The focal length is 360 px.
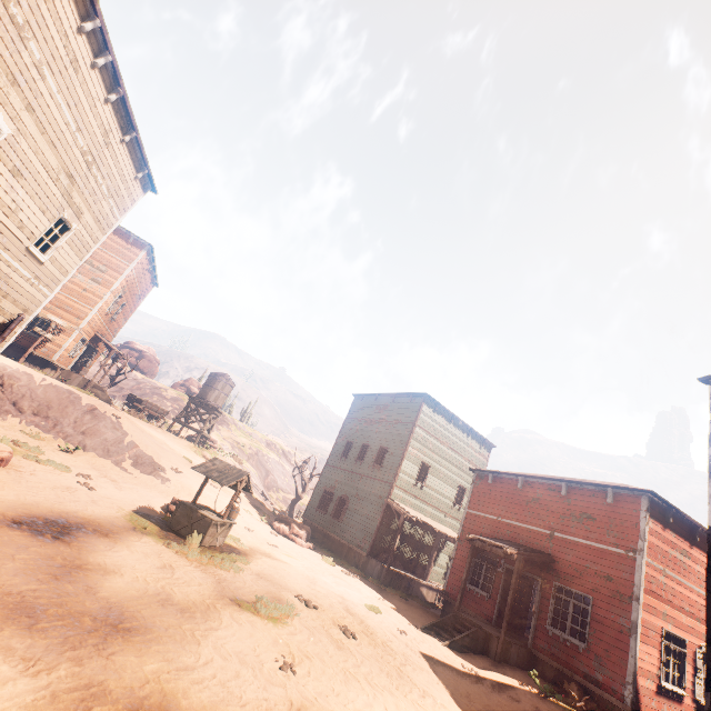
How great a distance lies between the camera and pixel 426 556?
22.2 meters

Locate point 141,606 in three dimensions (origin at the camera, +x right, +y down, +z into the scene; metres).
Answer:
(-3.39, 3.97, 5.64)

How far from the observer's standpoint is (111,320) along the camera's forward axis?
92.0ft

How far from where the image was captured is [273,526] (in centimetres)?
2064

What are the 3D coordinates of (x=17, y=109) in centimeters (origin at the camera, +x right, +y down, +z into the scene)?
(-847, -616, 891)

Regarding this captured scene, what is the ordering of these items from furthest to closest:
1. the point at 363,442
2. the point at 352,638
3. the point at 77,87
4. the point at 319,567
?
the point at 363,442 > the point at 319,567 > the point at 77,87 > the point at 352,638

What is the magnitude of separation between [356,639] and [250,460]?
122 ft

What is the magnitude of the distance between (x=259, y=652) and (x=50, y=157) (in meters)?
13.7

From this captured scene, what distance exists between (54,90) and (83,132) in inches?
60.3

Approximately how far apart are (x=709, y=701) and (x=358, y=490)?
1691cm

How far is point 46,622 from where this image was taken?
4.35 m

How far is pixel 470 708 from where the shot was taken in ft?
24.9

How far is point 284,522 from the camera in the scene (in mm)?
21125

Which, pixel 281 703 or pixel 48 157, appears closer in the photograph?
pixel 281 703

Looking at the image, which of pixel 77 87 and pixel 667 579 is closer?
pixel 77 87

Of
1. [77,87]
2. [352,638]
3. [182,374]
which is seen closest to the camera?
[352,638]

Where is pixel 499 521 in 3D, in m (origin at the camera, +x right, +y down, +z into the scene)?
(6.66, 7.69, 16.47)

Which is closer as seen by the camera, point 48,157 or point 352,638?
point 352,638

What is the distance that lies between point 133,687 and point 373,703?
159 inches

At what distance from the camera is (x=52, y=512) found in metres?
7.95

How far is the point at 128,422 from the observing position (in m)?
19.7

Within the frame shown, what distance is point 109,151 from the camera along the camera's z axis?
40.5ft

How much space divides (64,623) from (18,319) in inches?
449
